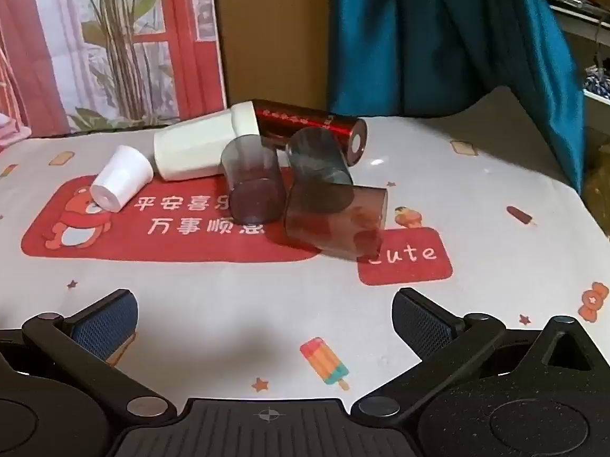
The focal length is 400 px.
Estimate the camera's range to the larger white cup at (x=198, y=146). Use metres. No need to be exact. Roughly 0.47 metres.
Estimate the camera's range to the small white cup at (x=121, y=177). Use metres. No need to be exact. Roughly 0.45 metres.
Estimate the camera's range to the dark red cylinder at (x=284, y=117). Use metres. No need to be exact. Roughly 0.54 metres.
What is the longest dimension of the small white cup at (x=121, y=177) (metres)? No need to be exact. Looks like 0.08 metres.
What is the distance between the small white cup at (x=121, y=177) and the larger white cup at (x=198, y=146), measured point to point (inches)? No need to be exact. 4 inches or so.
